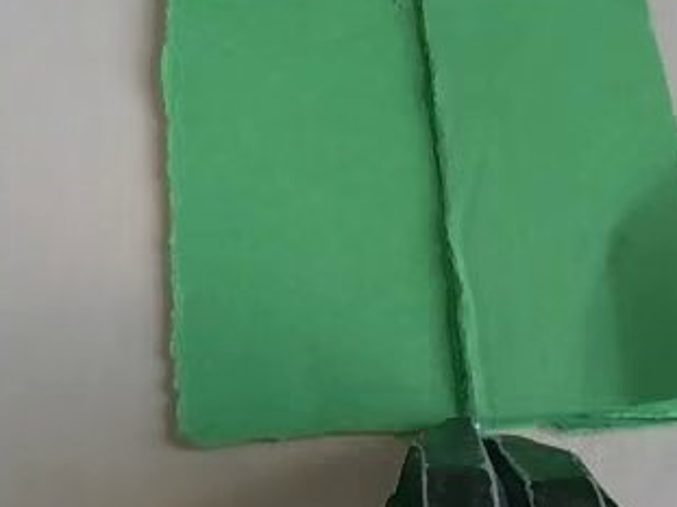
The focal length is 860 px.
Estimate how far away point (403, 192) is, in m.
0.116
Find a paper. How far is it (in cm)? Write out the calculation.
Position in the image: (436, 216)
Opposite edges: (170, 144), (672, 121)
Apparent size = sqrt((672 - 170)^2 + (144 - 121)^2) = 503 px
Actual size ≈ 7.3 cm
Distance from the camera = focal length * actual size / apparent size = 860 * 7.3 / 503 = 12.5 cm
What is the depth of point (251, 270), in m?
0.108
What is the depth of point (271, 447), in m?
0.101
